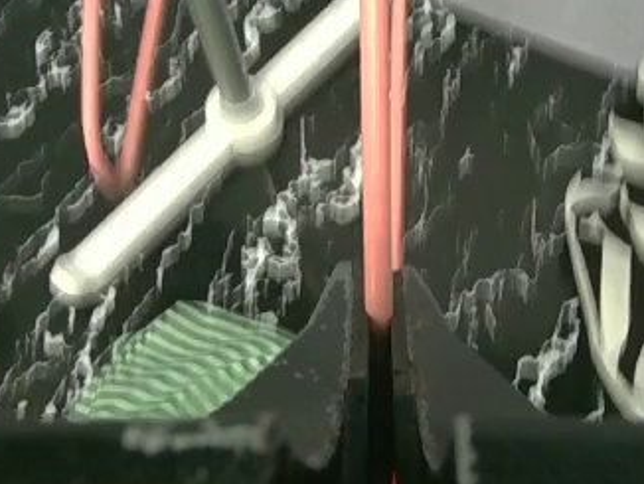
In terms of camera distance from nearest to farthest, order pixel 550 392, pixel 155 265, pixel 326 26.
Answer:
pixel 550 392, pixel 155 265, pixel 326 26

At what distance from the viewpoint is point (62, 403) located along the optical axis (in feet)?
1.812

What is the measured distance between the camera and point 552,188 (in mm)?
569

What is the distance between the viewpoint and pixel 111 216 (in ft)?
1.913

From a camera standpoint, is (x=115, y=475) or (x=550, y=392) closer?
(x=115, y=475)

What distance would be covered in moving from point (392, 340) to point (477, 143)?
507mm

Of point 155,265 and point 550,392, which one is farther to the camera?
point 155,265

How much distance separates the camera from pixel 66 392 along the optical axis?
0.555 m

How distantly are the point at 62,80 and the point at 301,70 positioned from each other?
20.8 centimetres

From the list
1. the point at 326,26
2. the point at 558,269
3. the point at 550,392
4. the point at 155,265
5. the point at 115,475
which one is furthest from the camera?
the point at 326,26

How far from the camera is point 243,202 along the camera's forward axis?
1.957ft

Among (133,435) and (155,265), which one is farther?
(155,265)

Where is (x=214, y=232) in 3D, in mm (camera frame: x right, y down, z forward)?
(-79, -8, 590)

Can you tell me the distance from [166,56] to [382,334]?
59.6cm

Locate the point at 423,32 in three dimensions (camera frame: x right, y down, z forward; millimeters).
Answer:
(86, -177, 639)

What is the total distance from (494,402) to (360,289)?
48 mm

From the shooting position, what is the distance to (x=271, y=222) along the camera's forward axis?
58.7 centimetres

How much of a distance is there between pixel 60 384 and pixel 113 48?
0.944ft

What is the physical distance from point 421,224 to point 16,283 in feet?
0.989

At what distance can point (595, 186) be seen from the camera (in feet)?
1.744

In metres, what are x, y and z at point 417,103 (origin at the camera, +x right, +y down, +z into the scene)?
(0.077, -0.111, 0.612)

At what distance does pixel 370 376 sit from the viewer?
0.094 meters

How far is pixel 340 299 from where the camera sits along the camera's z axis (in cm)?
12.3
